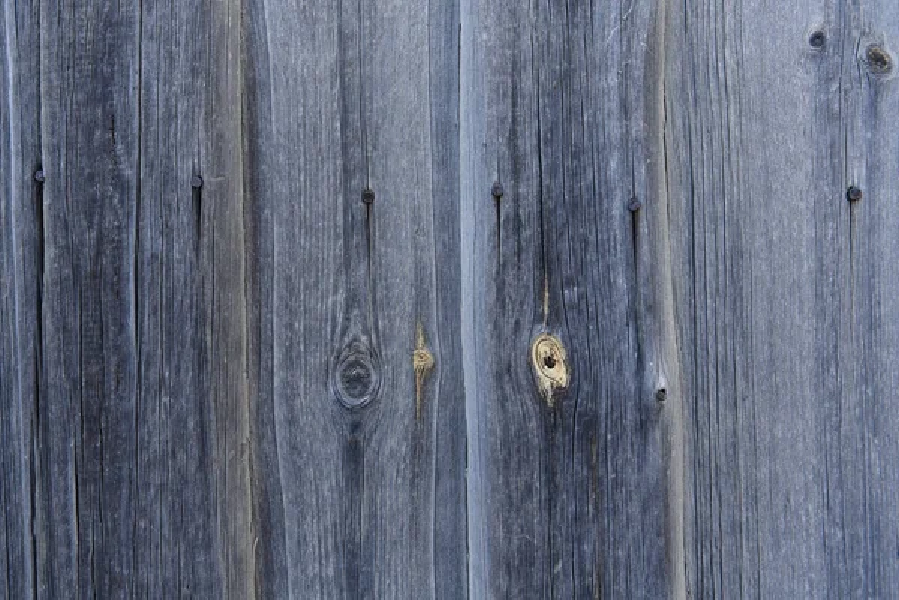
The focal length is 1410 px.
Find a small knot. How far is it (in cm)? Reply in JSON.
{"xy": [549, 365], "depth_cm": 91.0}
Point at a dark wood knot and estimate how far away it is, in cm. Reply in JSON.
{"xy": [355, 375], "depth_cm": 91.6}
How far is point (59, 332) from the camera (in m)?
0.914
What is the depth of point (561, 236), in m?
0.910
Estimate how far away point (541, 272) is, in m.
0.910
